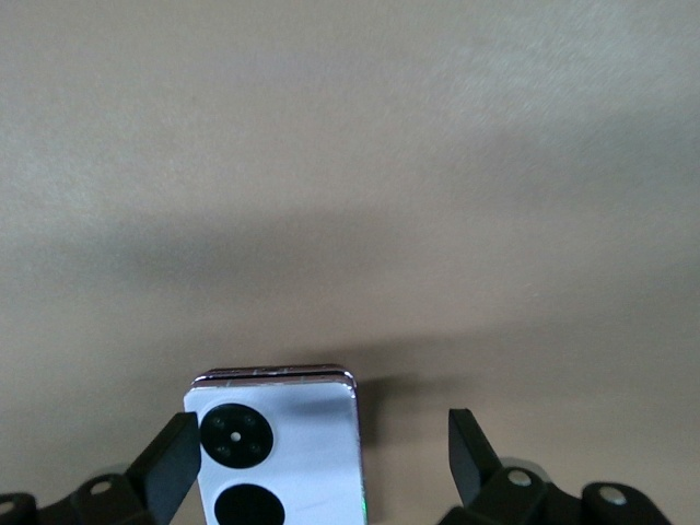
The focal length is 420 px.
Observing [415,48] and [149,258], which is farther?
[149,258]

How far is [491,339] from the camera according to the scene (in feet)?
0.584

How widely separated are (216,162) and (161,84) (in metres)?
0.035

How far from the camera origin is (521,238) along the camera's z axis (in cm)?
16.8

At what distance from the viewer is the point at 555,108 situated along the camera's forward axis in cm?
15.7

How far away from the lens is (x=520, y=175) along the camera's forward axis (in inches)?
6.41

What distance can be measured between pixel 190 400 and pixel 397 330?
90 millimetres

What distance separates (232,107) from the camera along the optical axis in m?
0.163

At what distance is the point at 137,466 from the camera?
4.51 inches

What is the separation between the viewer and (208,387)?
0.173 meters

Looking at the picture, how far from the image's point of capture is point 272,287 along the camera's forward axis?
0.178m

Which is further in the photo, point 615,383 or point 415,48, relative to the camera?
point 615,383

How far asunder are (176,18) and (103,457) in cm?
19.7

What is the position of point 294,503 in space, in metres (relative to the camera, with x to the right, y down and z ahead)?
(-0.025, 0.104, 0.182)

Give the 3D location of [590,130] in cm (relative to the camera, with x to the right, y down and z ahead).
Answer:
(8.9, -5.0, 15.8)

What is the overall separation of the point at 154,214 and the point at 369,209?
0.088 meters
